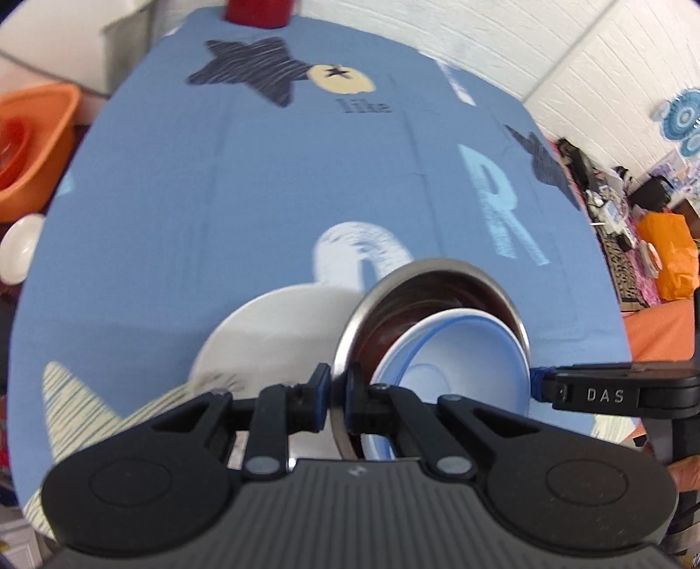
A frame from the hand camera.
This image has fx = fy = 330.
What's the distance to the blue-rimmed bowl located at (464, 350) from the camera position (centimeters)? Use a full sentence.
The distance between the lens and the blue-rimmed bowl located at (464, 350) is 18.0 centimeters.
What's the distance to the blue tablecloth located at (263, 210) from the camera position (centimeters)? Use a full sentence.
The distance between the lens and the blue tablecloth located at (263, 210) is 28.9 centimeters.
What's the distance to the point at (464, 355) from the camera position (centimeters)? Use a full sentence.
The distance between the lens and the point at (464, 355) is 18.1 centimeters.
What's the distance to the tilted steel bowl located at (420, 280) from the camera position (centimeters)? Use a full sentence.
The distance between the lens and the tilted steel bowl located at (420, 280) is 17.3 centimeters.
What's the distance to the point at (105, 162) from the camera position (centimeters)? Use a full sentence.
The distance between the lens and the point at (105, 162) is 24.0 centimeters.
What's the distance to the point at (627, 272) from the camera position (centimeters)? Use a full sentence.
The distance between the lens and the point at (627, 272) is 77.9 centimeters.
